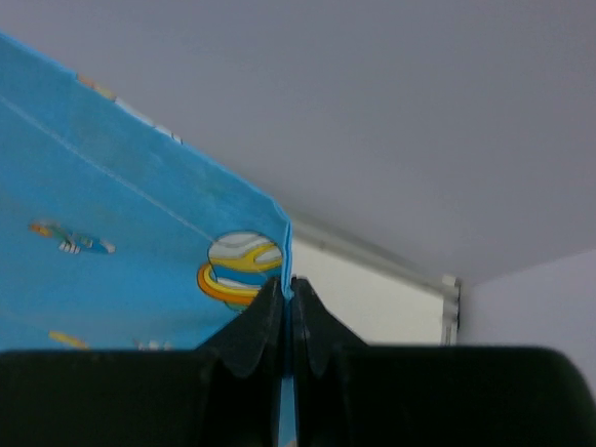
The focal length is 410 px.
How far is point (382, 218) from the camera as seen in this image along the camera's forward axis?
1.729 ft

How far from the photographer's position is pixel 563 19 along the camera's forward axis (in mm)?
259

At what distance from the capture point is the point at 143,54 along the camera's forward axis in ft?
1.189

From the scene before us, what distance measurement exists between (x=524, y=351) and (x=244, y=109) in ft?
1.287

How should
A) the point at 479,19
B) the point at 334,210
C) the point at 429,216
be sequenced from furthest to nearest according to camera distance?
the point at 334,210
the point at 429,216
the point at 479,19

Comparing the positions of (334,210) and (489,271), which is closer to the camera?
(334,210)

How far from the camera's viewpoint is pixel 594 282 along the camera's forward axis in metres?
0.471

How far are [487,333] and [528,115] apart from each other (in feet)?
1.192

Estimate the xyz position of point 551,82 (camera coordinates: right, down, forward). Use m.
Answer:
(0.186, -0.104, 0.300)

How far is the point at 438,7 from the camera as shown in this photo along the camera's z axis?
26.8 cm

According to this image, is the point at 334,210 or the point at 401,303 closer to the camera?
the point at 334,210

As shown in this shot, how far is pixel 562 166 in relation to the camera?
373 mm

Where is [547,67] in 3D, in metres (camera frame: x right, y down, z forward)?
(0.177, -0.111, 0.289)

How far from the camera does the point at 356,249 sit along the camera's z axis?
1.923 ft

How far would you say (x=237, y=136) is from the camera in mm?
442

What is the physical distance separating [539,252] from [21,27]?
0.621m

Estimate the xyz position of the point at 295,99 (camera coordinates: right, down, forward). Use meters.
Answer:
(-0.002, -0.114, 0.373)

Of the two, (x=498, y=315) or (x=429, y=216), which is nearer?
(x=429, y=216)

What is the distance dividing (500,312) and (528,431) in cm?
61.9

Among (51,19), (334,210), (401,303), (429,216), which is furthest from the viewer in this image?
(401,303)

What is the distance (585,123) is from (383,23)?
0.604ft

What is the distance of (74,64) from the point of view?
1.292ft

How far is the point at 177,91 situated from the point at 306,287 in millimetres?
334
